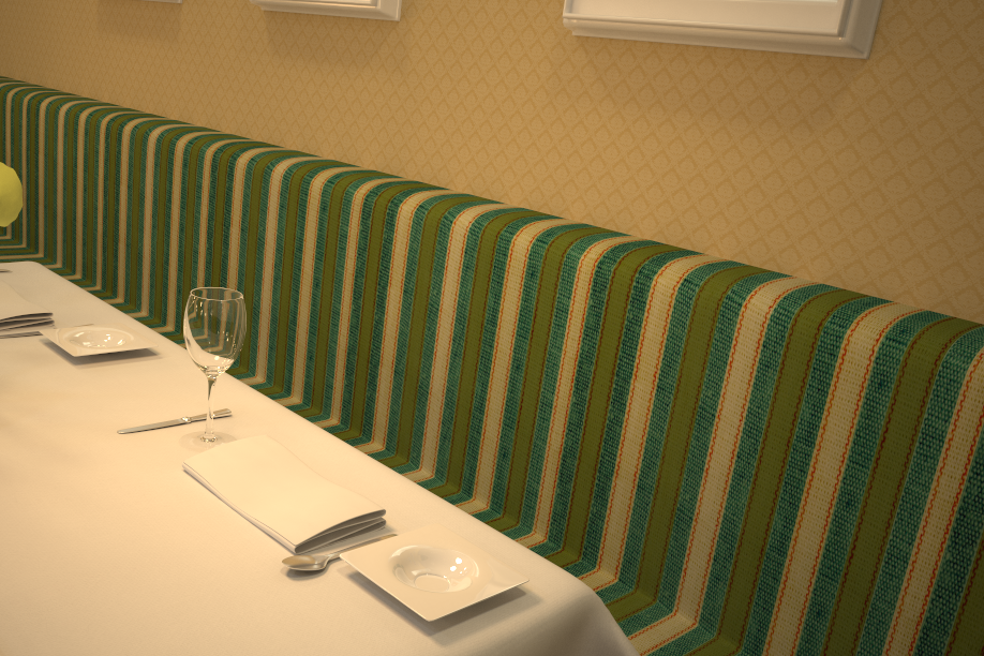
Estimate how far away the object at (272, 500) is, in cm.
126.2
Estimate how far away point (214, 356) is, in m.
1.337
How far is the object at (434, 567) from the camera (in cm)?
110.0
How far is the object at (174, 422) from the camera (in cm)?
146.4
